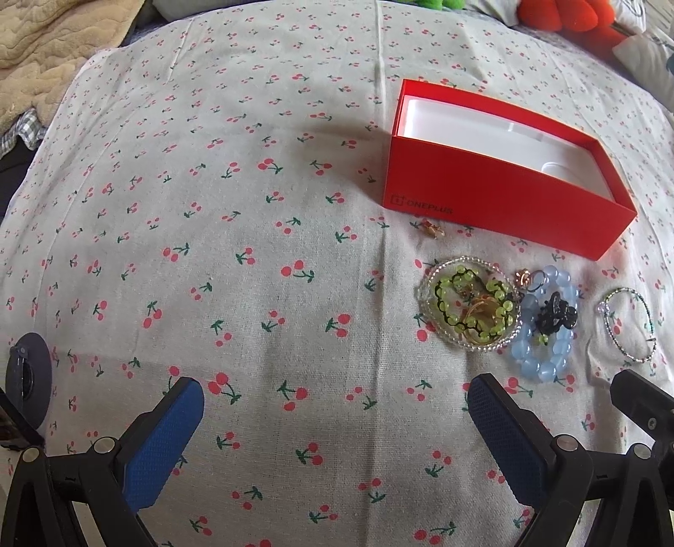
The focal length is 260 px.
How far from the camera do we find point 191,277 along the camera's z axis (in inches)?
6.88

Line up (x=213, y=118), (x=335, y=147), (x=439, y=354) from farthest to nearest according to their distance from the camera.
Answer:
1. (x=213, y=118)
2. (x=335, y=147)
3. (x=439, y=354)

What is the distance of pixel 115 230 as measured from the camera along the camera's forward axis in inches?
7.70

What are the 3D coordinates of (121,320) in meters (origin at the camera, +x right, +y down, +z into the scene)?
(-0.138, 0.024, 0.163)

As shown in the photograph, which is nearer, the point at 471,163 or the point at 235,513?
the point at 235,513

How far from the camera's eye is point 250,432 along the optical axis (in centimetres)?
13.2

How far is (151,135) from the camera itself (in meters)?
0.252

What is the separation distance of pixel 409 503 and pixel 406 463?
20 mm

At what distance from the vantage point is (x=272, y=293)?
17.1 centimetres

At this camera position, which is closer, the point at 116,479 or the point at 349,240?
the point at 116,479

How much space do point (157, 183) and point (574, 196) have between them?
11.84 inches

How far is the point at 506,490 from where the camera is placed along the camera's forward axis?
11.1cm

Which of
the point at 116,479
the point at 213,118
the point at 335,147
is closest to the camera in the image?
the point at 116,479

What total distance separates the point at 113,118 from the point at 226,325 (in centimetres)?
37.3

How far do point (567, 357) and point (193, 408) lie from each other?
199 millimetres

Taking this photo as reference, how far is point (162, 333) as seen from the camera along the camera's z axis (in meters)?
0.159

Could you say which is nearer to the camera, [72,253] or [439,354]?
[439,354]

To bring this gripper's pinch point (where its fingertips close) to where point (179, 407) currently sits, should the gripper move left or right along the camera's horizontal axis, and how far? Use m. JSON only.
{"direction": "left", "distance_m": 0.052}

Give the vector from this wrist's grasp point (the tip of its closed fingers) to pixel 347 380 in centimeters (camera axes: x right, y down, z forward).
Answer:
(0.5, 1.3, 1.6)

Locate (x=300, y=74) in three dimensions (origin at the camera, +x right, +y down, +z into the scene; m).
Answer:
(-0.040, -0.228, 0.283)

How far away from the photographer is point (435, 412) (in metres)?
0.137

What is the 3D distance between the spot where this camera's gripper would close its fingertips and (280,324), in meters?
0.046

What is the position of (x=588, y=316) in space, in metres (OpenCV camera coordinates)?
(0.173, 0.023, 0.161)

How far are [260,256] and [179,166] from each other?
4.80 inches

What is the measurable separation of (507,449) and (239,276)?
15.9 centimetres

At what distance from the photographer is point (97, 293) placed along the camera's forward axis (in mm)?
172

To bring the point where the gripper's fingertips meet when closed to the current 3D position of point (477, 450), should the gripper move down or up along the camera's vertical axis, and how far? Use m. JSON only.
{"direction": "down", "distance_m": 0.047}
